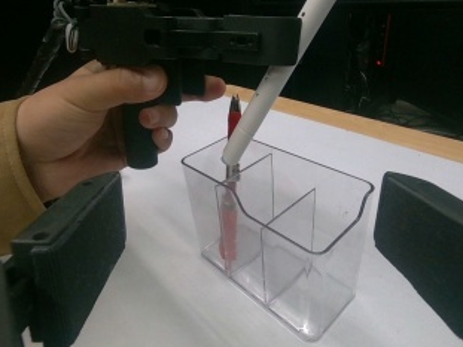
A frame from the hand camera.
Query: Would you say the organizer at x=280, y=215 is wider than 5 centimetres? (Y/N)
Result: Y
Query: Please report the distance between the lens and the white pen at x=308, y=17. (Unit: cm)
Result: approximately 16.3 centimetres
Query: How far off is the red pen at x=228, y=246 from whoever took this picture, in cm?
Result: approximately 24.7 centimetres
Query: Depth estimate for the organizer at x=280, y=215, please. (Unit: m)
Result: approximately 0.215 metres
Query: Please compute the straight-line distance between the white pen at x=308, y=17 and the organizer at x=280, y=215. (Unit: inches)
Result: approximately 4.7 inches
